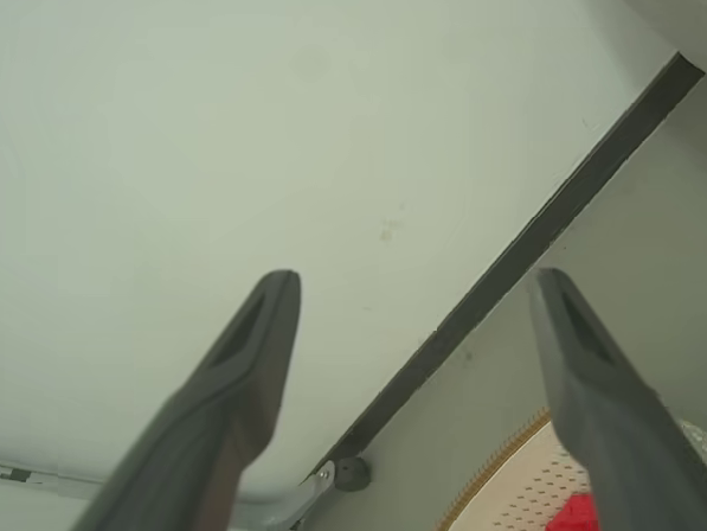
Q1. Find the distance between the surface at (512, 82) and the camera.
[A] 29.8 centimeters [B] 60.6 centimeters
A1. B

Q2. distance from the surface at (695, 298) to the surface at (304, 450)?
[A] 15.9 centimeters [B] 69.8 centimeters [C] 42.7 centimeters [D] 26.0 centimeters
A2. B

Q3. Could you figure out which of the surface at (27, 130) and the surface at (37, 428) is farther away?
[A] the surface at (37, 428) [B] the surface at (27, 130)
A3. A

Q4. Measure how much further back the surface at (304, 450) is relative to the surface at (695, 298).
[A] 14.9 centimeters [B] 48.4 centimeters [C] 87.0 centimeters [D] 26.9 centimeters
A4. B

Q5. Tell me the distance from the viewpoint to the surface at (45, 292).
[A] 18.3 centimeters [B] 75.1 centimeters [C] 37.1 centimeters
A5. B

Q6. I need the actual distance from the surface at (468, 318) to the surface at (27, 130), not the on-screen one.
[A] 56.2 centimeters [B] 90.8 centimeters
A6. A

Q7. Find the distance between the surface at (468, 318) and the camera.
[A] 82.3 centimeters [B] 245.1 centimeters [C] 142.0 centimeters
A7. A

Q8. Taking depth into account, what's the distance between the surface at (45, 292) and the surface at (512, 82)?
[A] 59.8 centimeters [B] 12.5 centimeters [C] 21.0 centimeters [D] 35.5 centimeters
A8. A

